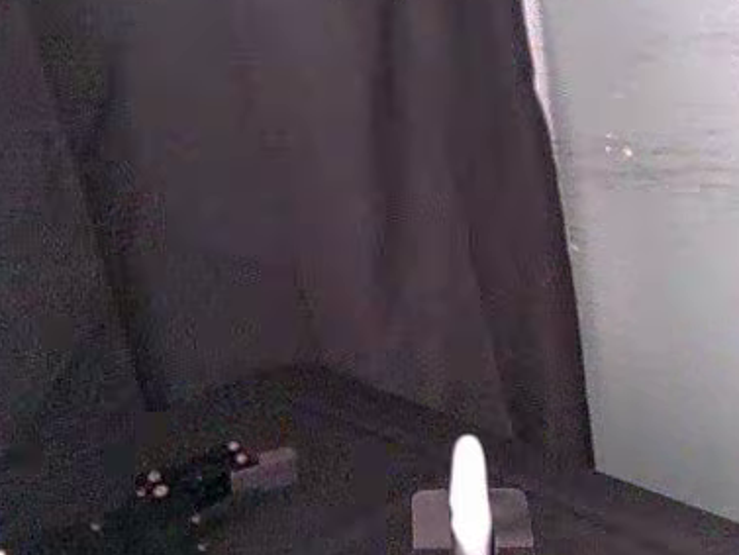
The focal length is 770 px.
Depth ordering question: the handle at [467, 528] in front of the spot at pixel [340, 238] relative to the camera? Yep.
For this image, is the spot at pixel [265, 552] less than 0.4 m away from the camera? Nope.
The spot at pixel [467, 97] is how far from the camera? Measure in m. 0.845 m.
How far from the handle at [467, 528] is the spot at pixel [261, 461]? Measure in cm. 26.6 cm.
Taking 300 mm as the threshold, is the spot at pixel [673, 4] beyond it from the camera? Yep.
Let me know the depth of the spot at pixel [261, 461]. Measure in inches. 15.7 in.
